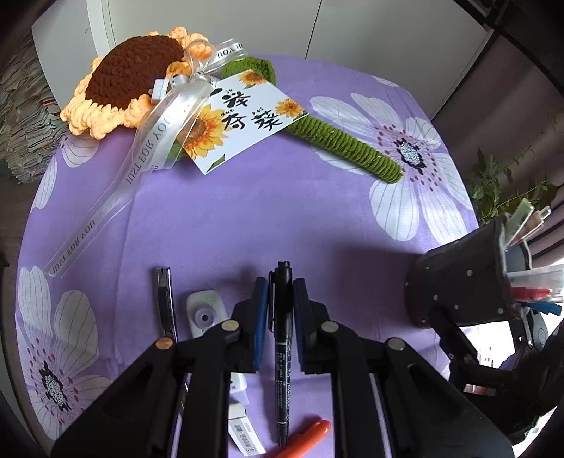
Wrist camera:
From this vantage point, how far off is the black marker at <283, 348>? The scene depth at the black marker at <283, 348> is 11.0 cm.
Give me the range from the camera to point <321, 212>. The distance from the camera to point <321, 212> is 17.2 cm.
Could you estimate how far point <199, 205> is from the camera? The camera is separated from point <199, 205> by 15.7 cm.
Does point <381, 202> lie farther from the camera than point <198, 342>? yes
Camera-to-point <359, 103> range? The image puts point <359, 103> at a depth of 25.0 cm.
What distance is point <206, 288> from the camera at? Along the camera's viewing axis, point <206, 288> is 13.6 cm out.
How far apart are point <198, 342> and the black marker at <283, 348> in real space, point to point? Point <198, 342> and the black marker at <283, 348> sit about 5.6 cm from each other.
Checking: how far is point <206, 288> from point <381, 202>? distance from point <206, 288> to point <381, 202> is roughly 16.6 cm
